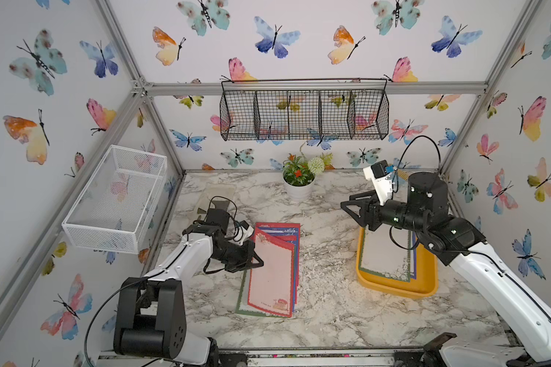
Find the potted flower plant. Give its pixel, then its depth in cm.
(299, 173), 101.6 cm
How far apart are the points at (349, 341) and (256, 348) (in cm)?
26.8
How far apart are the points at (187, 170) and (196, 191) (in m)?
0.163
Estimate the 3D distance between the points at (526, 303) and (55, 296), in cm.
95.7
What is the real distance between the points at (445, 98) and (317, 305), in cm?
85.5
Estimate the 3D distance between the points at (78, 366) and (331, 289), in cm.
70.6
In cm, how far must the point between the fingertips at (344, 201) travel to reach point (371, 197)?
8.4
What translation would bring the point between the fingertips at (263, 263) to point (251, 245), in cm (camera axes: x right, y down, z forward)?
-2.4, -6.8, -7.1
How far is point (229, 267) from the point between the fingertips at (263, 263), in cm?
10.7
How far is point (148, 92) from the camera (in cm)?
95.5
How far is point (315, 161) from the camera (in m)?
1.028
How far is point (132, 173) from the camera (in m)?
0.822
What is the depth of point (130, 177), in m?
0.935
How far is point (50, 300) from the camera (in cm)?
64.2
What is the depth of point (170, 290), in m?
0.444
